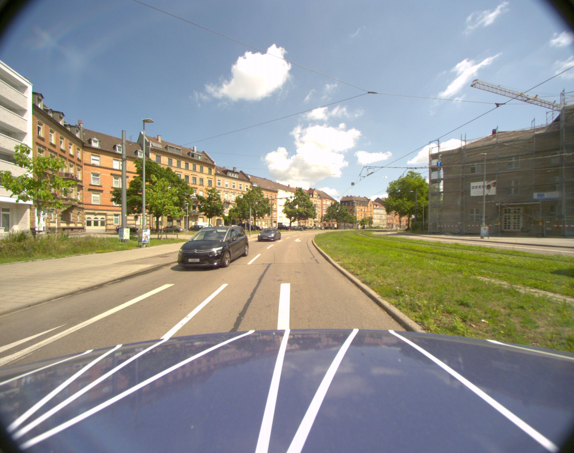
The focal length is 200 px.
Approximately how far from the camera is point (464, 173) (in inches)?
1171

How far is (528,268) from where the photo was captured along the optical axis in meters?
6.88

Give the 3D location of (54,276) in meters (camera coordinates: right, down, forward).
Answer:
(-7.52, 1.55, 6.50)

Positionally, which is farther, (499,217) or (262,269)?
(499,217)

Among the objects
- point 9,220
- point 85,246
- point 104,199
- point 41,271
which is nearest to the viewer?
point 41,271

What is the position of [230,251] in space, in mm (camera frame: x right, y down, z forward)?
(-2398, 957, 8409)

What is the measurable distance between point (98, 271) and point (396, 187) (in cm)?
6504

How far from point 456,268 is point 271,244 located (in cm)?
1369

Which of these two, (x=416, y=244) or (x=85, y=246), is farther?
(x=416, y=244)

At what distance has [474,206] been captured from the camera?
29.1m

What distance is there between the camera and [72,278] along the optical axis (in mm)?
6328

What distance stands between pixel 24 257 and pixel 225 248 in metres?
9.01

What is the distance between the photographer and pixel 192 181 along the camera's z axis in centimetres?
5233

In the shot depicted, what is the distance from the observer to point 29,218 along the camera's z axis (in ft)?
80.4

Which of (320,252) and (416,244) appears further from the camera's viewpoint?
(416,244)

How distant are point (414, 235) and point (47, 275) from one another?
37.1 meters

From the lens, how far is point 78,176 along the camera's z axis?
3202 centimetres

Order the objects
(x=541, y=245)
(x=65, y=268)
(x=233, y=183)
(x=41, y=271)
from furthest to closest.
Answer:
(x=233, y=183) → (x=541, y=245) → (x=65, y=268) → (x=41, y=271)

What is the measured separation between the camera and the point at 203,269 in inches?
279

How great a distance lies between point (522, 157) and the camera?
26100mm

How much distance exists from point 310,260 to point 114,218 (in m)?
46.8

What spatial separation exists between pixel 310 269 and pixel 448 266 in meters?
5.31

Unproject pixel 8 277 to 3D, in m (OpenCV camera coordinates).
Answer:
(-8.64, 1.51, 6.23)
